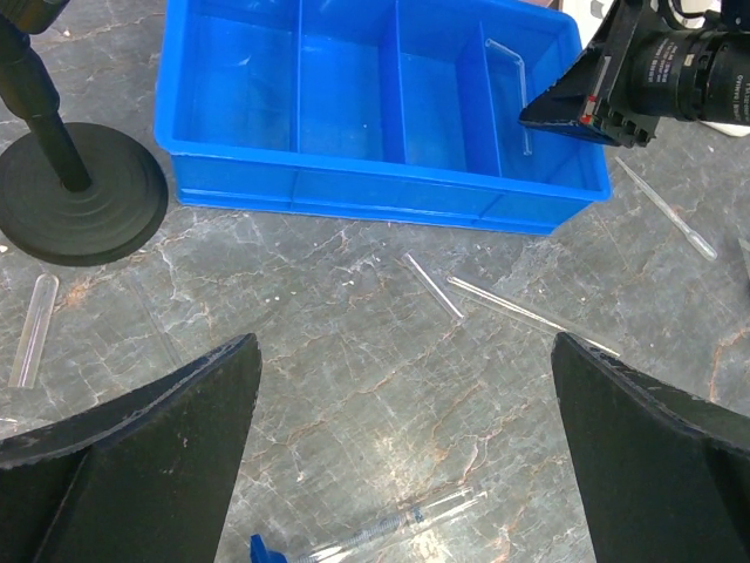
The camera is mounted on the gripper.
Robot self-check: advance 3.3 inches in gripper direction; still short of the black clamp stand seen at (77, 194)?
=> yep
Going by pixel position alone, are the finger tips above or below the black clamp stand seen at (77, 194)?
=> The finger tips appear below the black clamp stand seen at (77, 194) in the picture.
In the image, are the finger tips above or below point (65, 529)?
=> In the image, the finger tips are above point (65, 529).
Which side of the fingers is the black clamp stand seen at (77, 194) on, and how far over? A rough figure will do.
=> It's 23 centimeters to the left.
